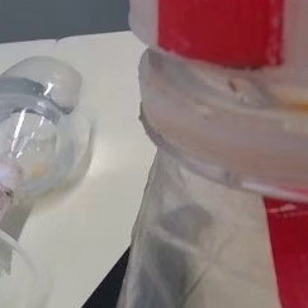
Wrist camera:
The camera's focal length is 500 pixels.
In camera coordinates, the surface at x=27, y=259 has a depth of 26.8 centimetres.
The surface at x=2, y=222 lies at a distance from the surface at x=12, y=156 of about 4.1 centimetres.
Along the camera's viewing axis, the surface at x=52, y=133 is 34.2 centimetres out.
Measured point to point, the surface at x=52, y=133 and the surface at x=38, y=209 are 5.7 centimetres apart.
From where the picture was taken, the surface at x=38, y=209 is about 30.9 centimetres away.
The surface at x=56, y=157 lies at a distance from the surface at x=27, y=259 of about 8.5 centimetres.
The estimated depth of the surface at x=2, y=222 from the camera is 30.4 centimetres.
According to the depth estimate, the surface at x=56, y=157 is 33.6 centimetres from the camera.
